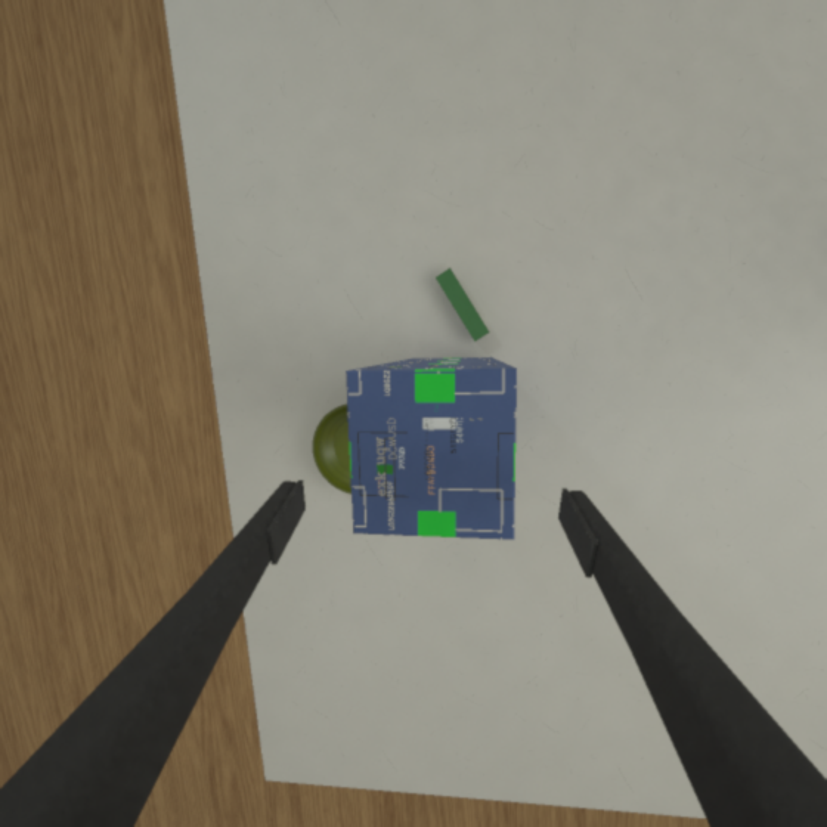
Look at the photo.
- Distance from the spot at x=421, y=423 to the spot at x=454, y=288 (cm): 20.7
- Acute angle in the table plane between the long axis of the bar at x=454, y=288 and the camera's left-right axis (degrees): 57
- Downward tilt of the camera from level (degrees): 78
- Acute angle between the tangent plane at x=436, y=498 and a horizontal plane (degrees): 0
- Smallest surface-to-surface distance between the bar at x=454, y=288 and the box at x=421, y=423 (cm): 1.3
